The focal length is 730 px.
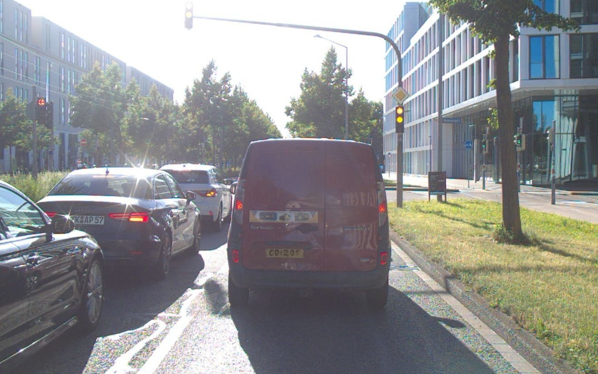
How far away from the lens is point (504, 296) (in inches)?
304

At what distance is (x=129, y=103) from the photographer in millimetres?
77936

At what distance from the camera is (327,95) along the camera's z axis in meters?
66.1

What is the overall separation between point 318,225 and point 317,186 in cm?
38

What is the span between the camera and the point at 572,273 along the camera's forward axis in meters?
9.58

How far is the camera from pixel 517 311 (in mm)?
7081

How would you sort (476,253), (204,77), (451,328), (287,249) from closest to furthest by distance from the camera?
(451,328), (287,249), (476,253), (204,77)

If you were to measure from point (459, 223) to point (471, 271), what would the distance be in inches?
319

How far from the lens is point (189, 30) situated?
2311 cm

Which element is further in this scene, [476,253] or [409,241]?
[409,241]

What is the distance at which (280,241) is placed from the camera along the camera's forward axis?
7437 mm

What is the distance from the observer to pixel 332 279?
7.43 meters

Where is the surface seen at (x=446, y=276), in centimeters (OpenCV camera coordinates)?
(196, 113, 966)

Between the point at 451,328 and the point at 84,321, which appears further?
the point at 451,328

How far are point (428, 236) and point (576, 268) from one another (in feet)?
14.7

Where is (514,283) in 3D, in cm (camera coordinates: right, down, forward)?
(253, 108, 851)

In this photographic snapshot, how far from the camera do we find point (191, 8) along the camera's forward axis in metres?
23.1

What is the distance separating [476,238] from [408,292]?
17.2 ft

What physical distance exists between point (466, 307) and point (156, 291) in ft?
11.9

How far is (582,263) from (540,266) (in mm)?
1068

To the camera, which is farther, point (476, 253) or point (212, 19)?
point (212, 19)

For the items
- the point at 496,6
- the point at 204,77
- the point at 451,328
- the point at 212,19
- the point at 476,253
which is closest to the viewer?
the point at 451,328

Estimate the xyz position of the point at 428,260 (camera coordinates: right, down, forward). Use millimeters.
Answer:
(1985, 1069, 11112)
